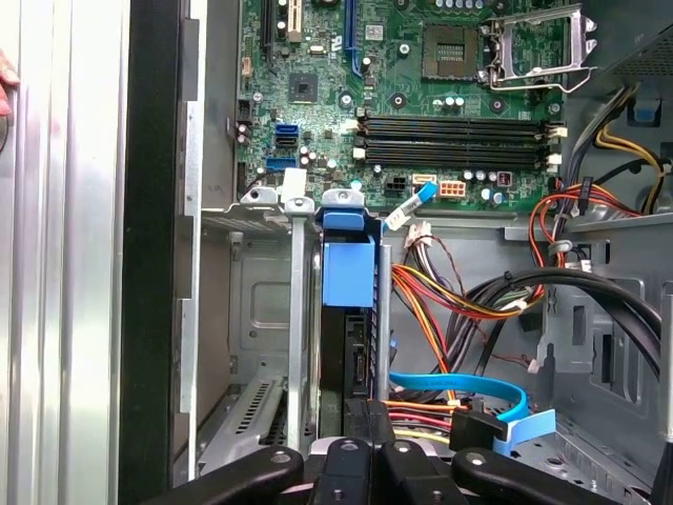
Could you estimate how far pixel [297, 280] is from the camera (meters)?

Estimated at 0.176 meters.

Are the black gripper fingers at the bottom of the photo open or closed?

Closed or nearly closed

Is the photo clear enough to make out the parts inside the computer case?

Yes, the scene is well lit and the main parts can be seen clearly.

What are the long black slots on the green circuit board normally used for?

They hold the computer's memory modules.

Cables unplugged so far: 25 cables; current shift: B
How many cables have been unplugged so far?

25 cables

